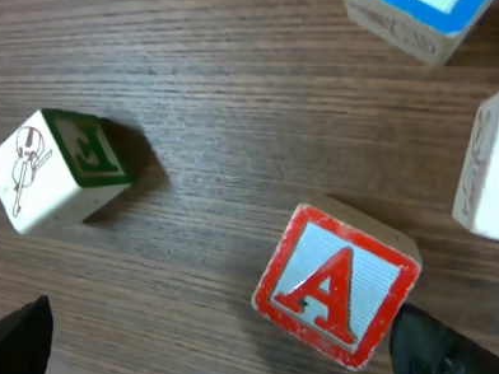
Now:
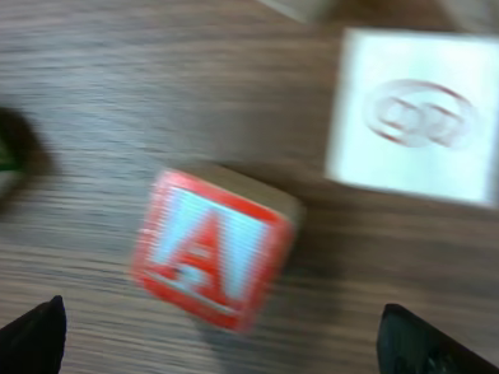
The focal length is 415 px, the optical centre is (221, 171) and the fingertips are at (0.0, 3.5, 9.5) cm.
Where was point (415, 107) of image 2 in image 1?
out of view
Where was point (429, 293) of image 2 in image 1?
out of view
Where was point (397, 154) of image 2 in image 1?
out of view
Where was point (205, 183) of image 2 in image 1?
[339, 222]
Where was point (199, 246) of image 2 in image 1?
[328, 282]
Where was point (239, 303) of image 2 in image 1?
[360, 340]
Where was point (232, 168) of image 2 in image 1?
[348, 203]
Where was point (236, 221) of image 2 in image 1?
[368, 263]
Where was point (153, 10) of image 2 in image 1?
[279, 44]
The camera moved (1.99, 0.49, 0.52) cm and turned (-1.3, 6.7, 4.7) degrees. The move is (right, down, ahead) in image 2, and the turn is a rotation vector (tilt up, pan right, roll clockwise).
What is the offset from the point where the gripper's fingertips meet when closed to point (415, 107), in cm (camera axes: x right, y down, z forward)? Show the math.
Same point in image 1: out of view, so can't triangulate
Estimated depth ≈ 7.8 cm
Right of the camera = (x - centre x) × depth / focal length = (415 - 221) × 7.8 / 415 = 3.6 cm
Down from the camera = (y - centre y) × depth / focal length = (107 - 171) × 7.8 / 415 = -1.2 cm
Offset = (right, down, depth) - fingertips = (3.6, -1.2, 7.8) - (0.0, 3.5, 9.5) = (3.6, -4.7, -1.7) cm
Between the fingers? no
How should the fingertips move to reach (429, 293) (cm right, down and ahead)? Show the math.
Same point in image 1: out of view, so can't triangulate
Estimated depth ≈ 10.8 cm
Right of the camera = (x - centre x) × depth / focal length = (429 - 221) × 10.8 / 415 = 5.4 cm
Down from the camera = (y - centre y) × depth / focal length = (293 - 171) × 10.8 / 415 = 3.2 cm
Offset = (right, down, depth) - fingertips = (5.4, 3.2, 10.8) - (0.0, 3.5, 9.5) = (5.4, -0.3, 1.3) cm
Between the fingers? no
